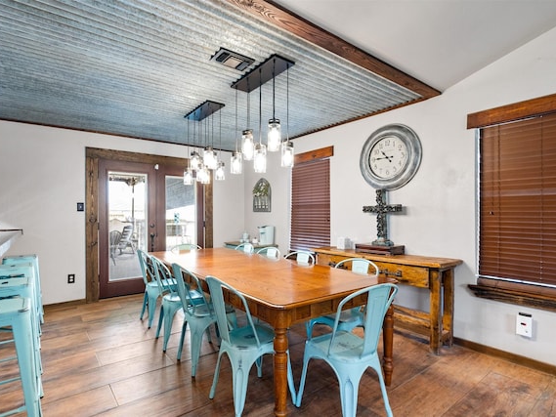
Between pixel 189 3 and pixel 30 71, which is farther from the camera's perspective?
pixel 30 71

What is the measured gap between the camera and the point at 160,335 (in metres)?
3.19

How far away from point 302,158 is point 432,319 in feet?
9.22

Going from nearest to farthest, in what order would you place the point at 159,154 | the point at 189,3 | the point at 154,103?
the point at 189,3, the point at 154,103, the point at 159,154

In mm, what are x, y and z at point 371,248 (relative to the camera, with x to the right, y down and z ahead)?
(1049, 450, 3394)

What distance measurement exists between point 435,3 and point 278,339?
2.35m

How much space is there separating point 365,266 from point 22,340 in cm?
251

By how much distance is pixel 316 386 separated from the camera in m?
2.26

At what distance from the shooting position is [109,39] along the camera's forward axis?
81.6 inches

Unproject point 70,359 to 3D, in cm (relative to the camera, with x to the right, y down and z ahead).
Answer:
(-183, 134, 258)

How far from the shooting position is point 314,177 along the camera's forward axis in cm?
456

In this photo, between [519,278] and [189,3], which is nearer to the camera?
[189,3]

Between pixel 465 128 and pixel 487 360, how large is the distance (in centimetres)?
215

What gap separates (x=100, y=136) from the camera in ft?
14.2

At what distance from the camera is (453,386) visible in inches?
90.1

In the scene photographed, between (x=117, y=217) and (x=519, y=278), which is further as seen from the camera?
(x=117, y=217)

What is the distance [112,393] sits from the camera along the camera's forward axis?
2.11 m

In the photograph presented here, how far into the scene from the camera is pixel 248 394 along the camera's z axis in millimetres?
2128

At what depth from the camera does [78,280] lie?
4.16 metres

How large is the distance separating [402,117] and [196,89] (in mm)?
2297

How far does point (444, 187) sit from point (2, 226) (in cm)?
522

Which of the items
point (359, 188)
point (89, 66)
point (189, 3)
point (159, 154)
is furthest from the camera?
point (159, 154)

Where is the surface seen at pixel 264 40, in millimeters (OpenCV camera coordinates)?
(-101, -1216, 2162)
